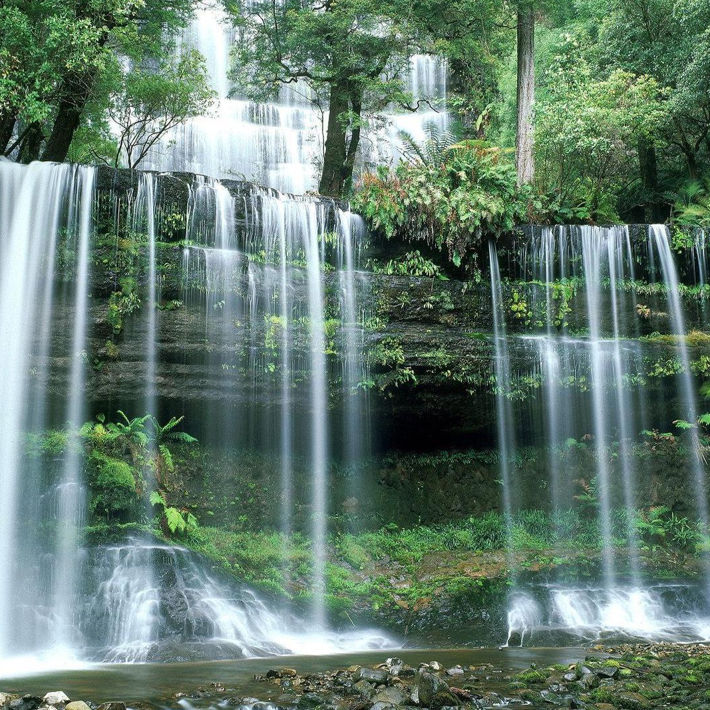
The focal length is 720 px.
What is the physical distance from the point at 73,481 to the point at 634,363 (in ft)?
33.7

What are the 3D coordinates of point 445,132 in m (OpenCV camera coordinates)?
(1.98, -4.88, 15.74)

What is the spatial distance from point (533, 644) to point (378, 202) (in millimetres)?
7858

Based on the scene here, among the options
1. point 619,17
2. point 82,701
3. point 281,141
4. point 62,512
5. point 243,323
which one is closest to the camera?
point 82,701

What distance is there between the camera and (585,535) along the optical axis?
45.3 feet

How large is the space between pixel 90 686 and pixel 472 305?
9399 millimetres

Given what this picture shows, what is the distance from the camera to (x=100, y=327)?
39.0 feet

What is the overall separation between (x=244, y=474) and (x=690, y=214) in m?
10.8

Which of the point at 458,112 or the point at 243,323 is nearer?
the point at 243,323

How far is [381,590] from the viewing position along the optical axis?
1172 cm

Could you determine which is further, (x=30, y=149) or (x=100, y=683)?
(x=30, y=149)

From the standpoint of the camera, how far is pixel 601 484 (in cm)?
1411

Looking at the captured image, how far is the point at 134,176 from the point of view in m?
12.2

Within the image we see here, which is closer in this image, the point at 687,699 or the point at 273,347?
the point at 687,699

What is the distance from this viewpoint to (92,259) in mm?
11773

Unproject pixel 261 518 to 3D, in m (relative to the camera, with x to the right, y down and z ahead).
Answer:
(-1.68, 2.93, 12.93)

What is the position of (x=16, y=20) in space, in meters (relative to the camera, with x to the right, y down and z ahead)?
(-5.82, -5.75, 12.16)

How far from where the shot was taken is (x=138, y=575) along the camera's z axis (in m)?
9.98

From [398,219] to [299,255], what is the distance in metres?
1.97

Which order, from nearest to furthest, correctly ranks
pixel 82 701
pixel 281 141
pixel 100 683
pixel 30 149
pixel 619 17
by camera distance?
pixel 82 701 → pixel 100 683 → pixel 30 149 → pixel 619 17 → pixel 281 141

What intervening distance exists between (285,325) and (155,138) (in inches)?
302

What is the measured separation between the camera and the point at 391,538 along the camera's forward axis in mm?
13193

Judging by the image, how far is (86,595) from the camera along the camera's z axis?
9763 mm
